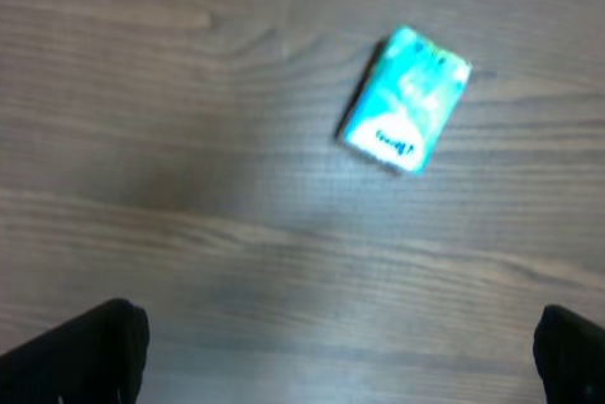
- Does the teal pack fit in 3 inches of space side to side? Yes or no?
- yes
- Sanity check: how long is the teal pack really?
- 2.9 inches
